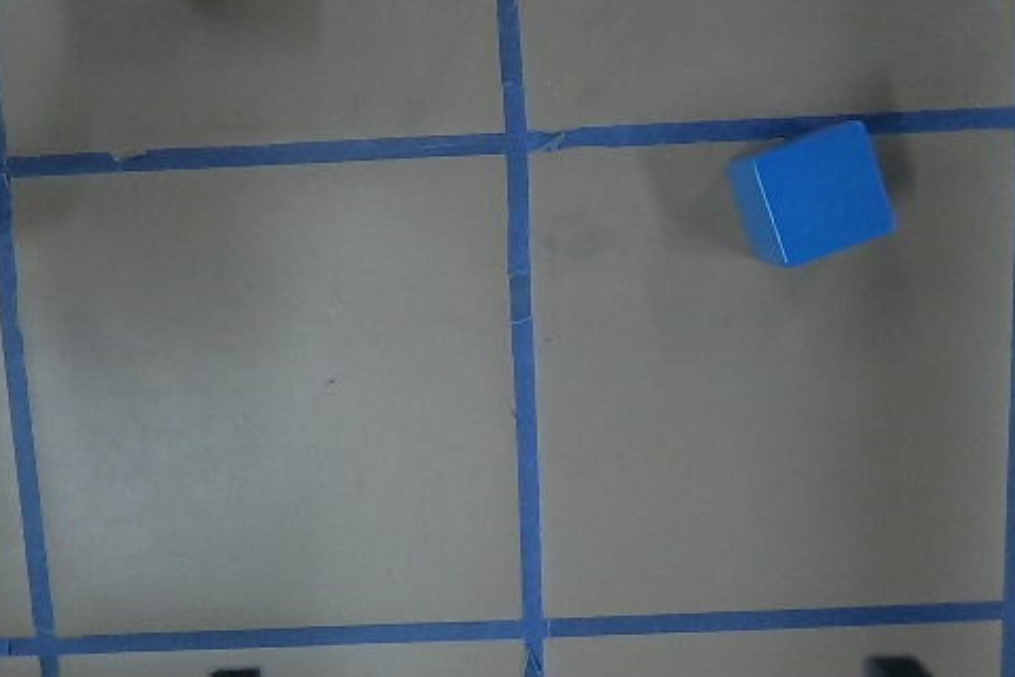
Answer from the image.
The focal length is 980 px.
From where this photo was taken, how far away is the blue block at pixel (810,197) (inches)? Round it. Its depth is about 16 in.
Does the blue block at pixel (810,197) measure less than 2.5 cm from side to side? No
